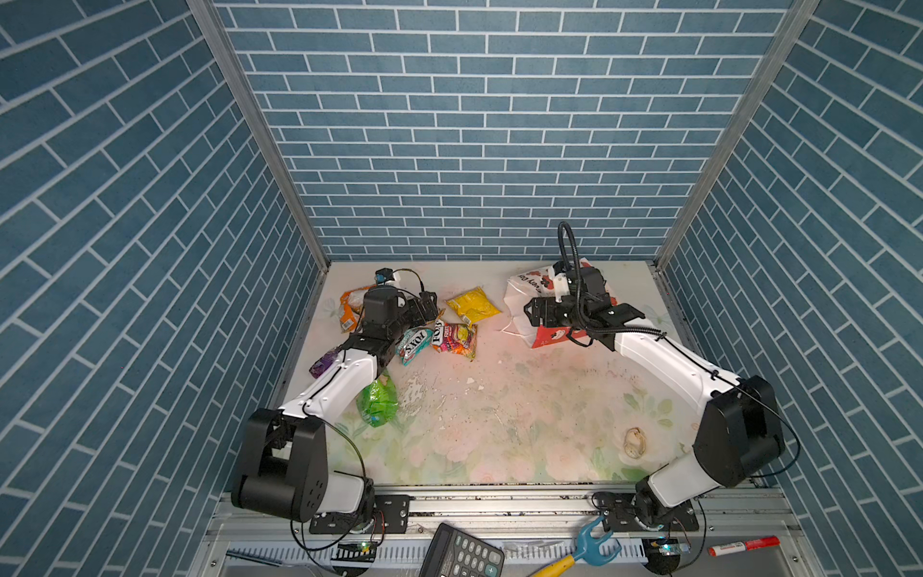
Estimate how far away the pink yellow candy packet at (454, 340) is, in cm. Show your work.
Actual size ≈ 12.7 cm
Endpoints: (432, 337), (476, 342)
Size in the image = √((476 − 432)² + (342 − 337)²) = 44 px
Focal length ≈ 350 px
Depth = focal length × actual size ÷ size in the image = 350 × 12.7 ÷ 44 = 101.0 cm
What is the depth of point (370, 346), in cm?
63.7
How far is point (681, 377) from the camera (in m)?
0.50
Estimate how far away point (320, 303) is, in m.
1.15
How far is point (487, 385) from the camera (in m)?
0.95
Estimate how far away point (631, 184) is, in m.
1.05
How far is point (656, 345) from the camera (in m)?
0.55
